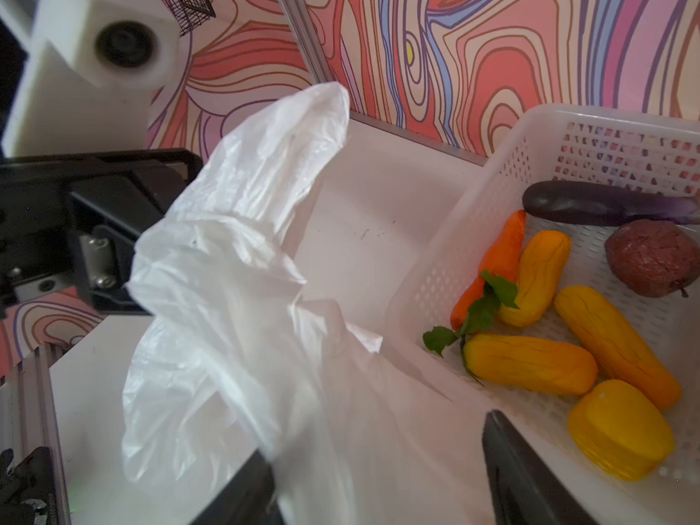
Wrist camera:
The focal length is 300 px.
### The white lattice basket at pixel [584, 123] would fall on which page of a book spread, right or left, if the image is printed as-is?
Right.

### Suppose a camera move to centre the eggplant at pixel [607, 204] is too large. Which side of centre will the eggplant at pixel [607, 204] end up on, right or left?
Left.

